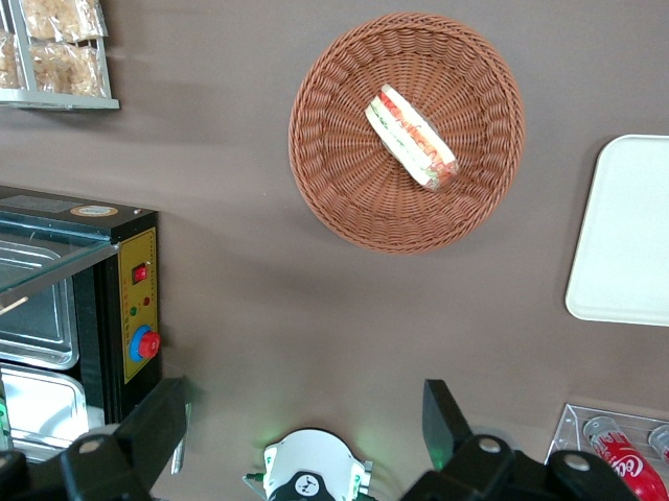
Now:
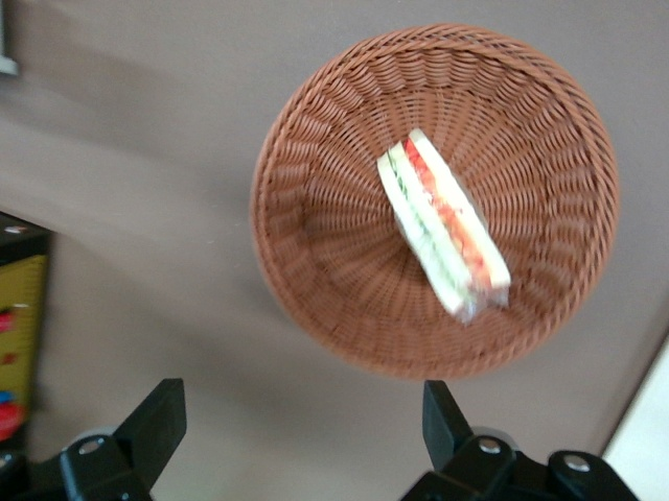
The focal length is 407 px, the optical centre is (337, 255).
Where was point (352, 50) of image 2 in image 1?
[335, 43]
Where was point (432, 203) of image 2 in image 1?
[402, 126]
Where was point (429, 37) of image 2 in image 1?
[380, 24]
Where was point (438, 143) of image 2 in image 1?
[402, 91]
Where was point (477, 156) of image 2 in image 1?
[429, 93]
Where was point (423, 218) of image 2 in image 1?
[399, 137]
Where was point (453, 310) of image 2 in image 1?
[424, 184]
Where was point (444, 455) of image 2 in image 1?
on the gripper
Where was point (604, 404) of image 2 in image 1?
[558, 250]
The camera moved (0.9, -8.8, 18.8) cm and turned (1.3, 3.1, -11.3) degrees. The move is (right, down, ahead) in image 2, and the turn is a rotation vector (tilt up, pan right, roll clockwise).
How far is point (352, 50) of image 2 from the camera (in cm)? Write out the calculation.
In image 1: (335, 43)
Lens distortion: small
With the camera's turn undone = (335, 43) rotated by (-1.3, -3.1, 11.3) degrees = (353, 56)
Parallax in y = 56 − 50 = 6 px, too small to triangulate
Depth ≈ 30.3 cm
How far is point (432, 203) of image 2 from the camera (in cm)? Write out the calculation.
In image 1: (402, 126)
Lens distortion: small
With the camera's turn undone = (402, 126) rotated by (-1.3, -3.1, 11.3) degrees = (402, 150)
Parallax in y = 150 − 203 = -53 px
Pixels from centre = 150 − 255 = -105 px
Depth = (focal length × move down − pixels from centre × move ahead) / parallax = (407 × (-8.8) − (-105) × 18.8) / (-53) = (-3581.6 − (-1974)) / (-53) = -1607.6 / (-53) = 30.3 cm
